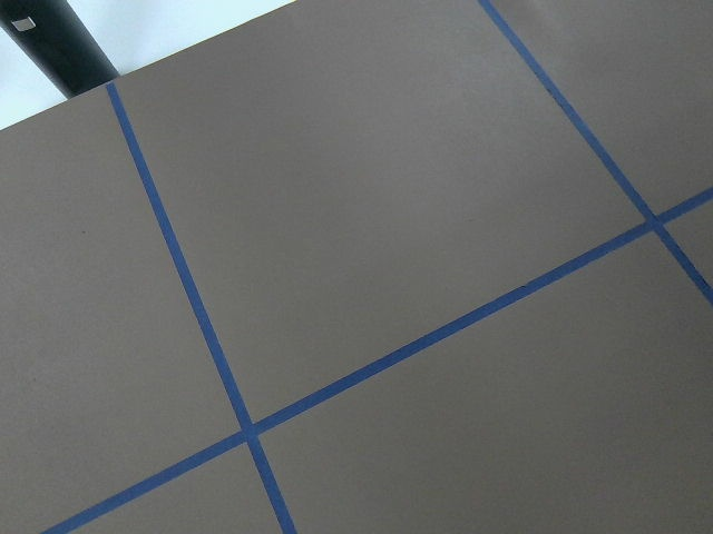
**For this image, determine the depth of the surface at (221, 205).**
50 centimeters.

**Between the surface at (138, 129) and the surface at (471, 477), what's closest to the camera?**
The surface at (471, 477).

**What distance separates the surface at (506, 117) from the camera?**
51 centimeters.

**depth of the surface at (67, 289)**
48 centimeters.

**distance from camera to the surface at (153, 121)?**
54 centimeters.

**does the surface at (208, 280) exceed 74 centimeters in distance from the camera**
No.

